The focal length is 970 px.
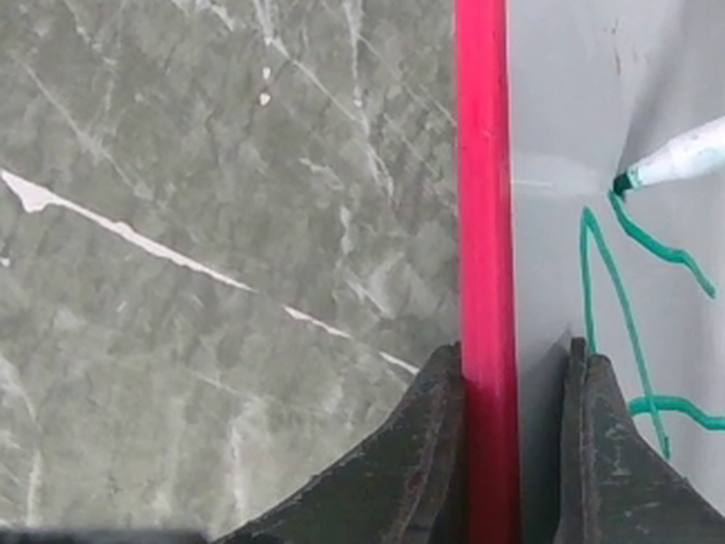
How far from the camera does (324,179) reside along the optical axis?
1.250ft

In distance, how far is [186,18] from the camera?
0.394 meters

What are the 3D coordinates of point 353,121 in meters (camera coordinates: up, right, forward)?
(0.059, -0.001, 0.384)

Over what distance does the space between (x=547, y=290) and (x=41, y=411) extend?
276mm

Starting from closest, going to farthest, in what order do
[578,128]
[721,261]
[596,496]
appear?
[596,496], [578,128], [721,261]

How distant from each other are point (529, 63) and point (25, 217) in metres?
0.283

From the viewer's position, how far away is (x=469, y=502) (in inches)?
4.67

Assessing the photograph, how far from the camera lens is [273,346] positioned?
0.372 metres

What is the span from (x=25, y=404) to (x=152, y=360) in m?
0.045

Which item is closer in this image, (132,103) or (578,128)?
(578,128)

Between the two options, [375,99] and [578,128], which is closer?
[578,128]

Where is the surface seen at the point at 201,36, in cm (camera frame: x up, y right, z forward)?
(9.1, -5.9, 39.2)

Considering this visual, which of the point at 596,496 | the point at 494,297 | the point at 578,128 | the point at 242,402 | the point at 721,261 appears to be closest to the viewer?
the point at 596,496

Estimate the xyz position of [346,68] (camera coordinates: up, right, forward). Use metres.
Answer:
(0.080, -0.004, 0.388)

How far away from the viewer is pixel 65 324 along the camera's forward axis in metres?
0.377

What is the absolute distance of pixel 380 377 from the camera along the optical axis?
36.8cm

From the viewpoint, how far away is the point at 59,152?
1.272ft

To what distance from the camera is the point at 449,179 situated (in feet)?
1.241

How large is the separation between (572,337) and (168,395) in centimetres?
25.2

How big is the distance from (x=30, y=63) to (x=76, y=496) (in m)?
0.161

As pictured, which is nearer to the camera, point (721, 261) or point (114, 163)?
point (721, 261)

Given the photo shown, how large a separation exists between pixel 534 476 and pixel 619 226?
0.178ft

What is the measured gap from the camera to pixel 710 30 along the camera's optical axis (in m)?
0.216
